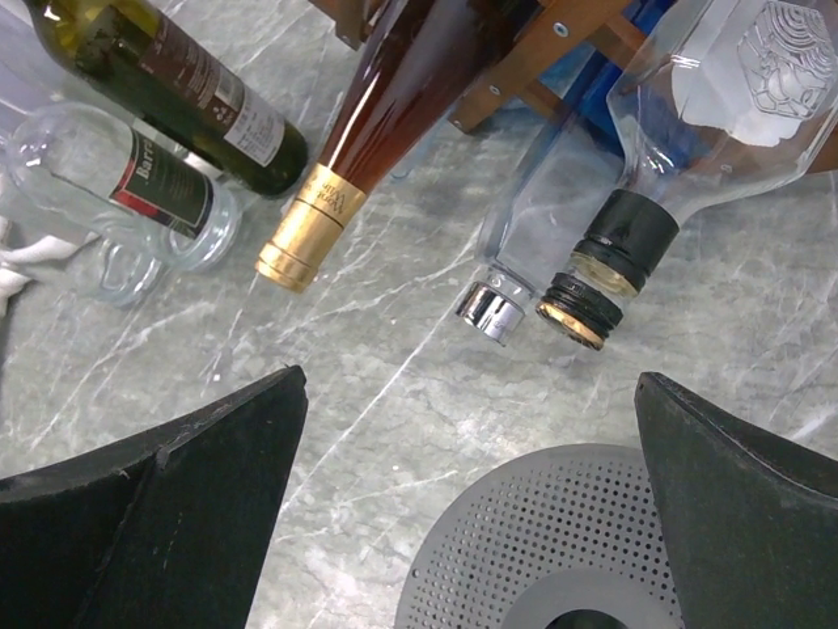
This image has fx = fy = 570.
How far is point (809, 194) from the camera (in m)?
0.33
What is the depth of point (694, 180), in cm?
20.0
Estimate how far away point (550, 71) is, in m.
0.35
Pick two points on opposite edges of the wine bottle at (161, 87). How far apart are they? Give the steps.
Real size ≈ 6.8 cm
Edge pixels: (141, 117), (193, 41)
Size in the image = sqrt((193 - 141)^2 + (117 - 41)^2) = 92 px
